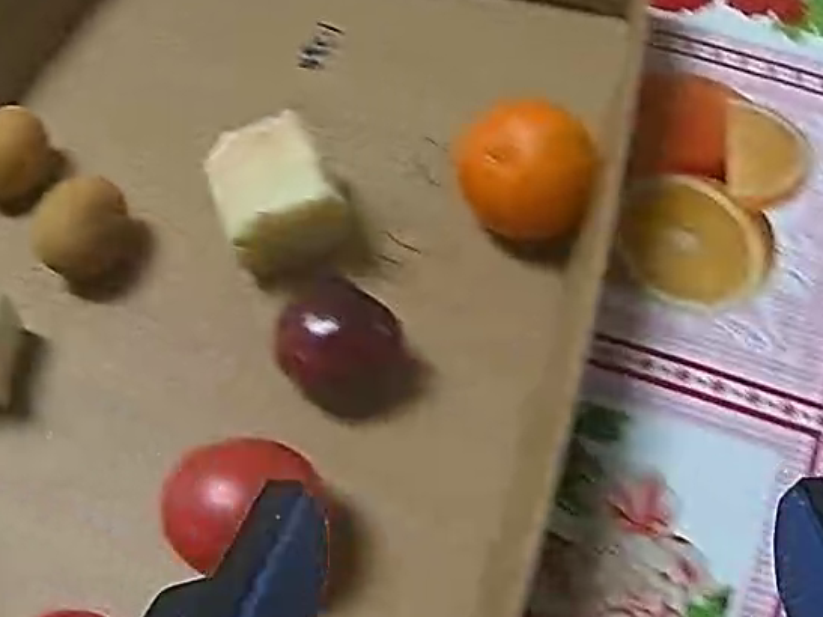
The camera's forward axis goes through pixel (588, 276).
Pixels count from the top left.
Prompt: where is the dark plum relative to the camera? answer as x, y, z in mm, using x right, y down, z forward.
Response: [-47, 19, 204]

